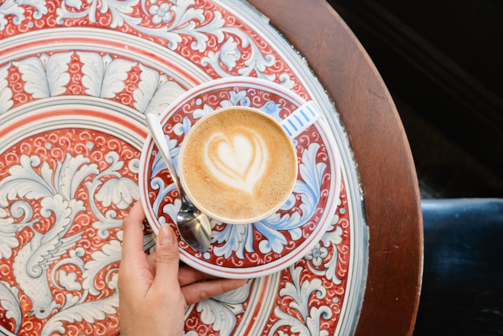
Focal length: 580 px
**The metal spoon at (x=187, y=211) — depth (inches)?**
18 in

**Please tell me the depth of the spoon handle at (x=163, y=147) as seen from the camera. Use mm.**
437 mm

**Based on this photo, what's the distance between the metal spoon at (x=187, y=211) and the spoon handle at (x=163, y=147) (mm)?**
53 mm

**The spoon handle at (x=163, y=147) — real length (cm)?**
7 cm

